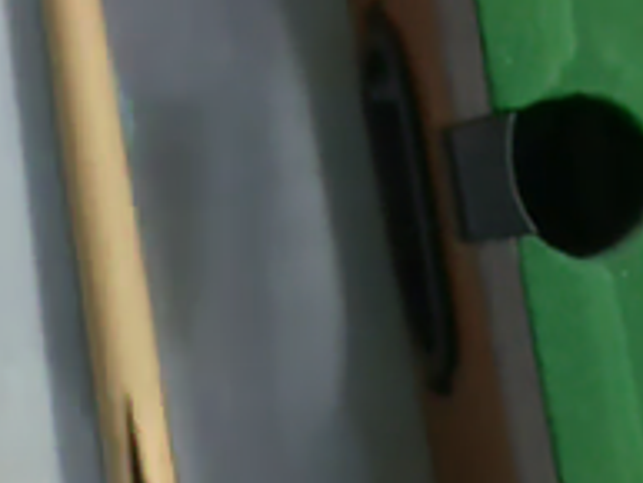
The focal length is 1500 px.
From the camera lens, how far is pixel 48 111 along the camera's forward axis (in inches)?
13.92

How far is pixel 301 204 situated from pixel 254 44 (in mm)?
40

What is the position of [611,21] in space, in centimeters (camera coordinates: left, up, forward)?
(-6.0, 4.6, 32.1)

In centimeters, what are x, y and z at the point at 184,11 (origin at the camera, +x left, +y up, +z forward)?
(3.3, 5.5, 35.9)

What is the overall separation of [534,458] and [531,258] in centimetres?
4.0

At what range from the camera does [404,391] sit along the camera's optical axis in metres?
0.373

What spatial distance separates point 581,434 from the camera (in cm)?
30.6

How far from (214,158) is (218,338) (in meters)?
0.044

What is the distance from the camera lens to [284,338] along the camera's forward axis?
367mm

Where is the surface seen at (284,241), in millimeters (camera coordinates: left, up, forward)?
(9, 0, 366)

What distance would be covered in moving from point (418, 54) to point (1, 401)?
130 mm

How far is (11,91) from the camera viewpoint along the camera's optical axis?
1.155ft

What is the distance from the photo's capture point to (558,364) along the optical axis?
305 millimetres

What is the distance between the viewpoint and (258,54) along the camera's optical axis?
36.3 centimetres

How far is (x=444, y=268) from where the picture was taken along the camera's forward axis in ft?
1.074

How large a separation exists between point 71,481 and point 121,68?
0.329 ft

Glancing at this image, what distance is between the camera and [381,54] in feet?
1.122

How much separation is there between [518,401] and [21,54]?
142mm
